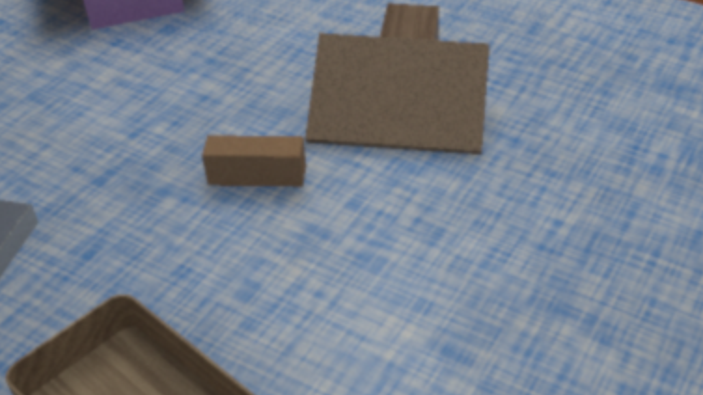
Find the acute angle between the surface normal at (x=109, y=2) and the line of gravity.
90°.

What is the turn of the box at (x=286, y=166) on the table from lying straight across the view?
4°.

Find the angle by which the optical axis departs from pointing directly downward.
47°.

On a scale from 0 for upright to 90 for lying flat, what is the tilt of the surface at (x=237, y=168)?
0°.

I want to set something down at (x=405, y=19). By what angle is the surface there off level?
0°.

